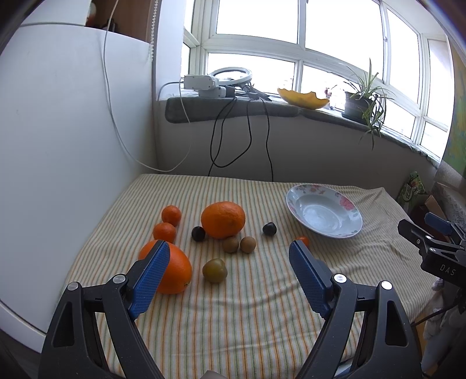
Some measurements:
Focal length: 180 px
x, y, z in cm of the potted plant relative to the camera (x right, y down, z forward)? [48.5, -31.1, 43.9]
